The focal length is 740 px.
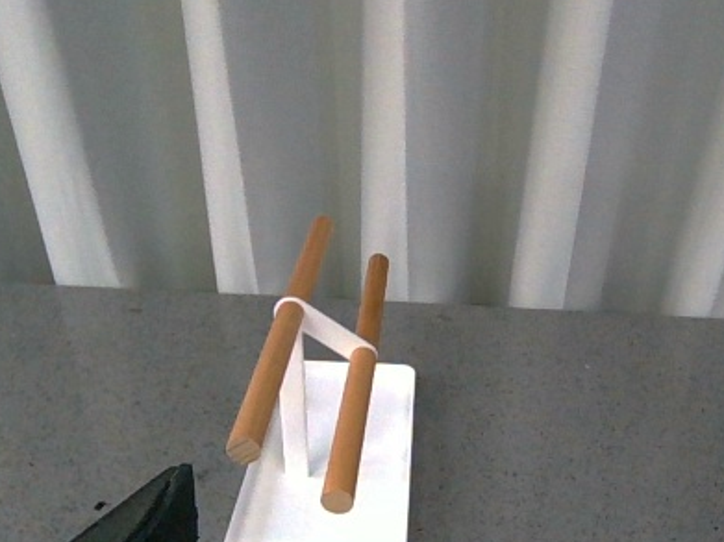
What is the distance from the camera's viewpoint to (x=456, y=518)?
0.460 metres

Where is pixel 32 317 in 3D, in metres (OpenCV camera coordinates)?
(-0.295, 0.043, 0.688)

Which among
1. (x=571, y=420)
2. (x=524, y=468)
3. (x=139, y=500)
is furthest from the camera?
(x=571, y=420)

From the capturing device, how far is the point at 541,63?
1.977 feet

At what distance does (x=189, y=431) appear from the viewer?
0.539 m

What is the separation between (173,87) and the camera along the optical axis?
66.5cm

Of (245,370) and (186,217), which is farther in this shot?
(186,217)

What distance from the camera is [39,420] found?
1.818 ft

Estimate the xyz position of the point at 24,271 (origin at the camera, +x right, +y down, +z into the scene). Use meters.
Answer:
(-0.342, 0.002, 0.785)

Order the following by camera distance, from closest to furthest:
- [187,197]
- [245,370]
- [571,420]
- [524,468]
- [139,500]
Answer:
[139,500], [524,468], [571,420], [245,370], [187,197]

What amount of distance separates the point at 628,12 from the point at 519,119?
118mm

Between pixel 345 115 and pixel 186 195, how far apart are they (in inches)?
6.91

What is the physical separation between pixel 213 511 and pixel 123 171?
35.6 cm

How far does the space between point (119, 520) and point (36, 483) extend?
46.5 centimetres

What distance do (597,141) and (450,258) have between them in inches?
6.57

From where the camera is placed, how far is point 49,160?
67.5cm

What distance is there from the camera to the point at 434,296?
27.95 inches

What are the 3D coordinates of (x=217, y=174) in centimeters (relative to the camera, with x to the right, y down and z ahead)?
(-12.4, -8.2, 66.8)

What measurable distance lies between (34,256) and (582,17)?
564mm

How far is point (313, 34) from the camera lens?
0.629 metres

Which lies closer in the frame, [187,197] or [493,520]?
[493,520]

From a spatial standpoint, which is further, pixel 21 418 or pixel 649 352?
pixel 649 352

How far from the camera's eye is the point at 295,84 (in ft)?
2.110
